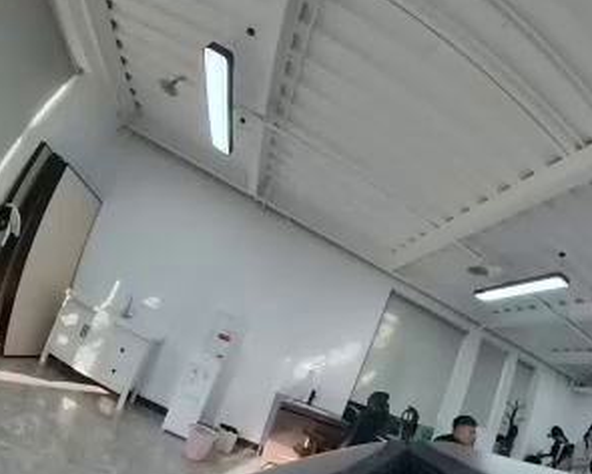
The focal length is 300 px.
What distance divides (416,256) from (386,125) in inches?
64.39

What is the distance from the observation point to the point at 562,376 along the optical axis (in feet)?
12.802

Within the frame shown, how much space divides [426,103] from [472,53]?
485 mm

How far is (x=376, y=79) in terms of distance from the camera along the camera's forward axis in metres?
1.950

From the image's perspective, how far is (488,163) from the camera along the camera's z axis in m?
1.937

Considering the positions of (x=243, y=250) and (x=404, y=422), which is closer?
(x=404, y=422)

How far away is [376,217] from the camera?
3.471m

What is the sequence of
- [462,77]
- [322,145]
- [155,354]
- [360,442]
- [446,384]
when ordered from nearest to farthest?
1. [462,77]
2. [360,442]
3. [322,145]
4. [155,354]
5. [446,384]

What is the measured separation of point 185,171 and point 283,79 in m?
2.243

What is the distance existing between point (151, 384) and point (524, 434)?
5.866m

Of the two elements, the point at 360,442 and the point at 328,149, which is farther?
the point at 328,149

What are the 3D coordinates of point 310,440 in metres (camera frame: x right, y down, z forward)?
(0.019, 1.838, 2.457)

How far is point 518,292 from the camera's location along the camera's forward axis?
243.8cm

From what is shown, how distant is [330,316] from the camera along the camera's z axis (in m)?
3.881

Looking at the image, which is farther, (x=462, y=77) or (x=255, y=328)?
(x=255, y=328)

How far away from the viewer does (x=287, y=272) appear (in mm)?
3984

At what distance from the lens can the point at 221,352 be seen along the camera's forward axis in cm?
324.0

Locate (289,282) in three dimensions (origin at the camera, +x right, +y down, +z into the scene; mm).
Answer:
(-87, 566, 3948)

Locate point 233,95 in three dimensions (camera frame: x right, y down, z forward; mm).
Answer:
(-613, -1293, 2897)

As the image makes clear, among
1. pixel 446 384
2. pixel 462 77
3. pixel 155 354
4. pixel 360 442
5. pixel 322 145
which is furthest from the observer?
pixel 446 384

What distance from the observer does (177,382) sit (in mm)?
3378

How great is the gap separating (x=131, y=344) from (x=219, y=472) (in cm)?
152.0

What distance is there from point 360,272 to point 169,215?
2.551m
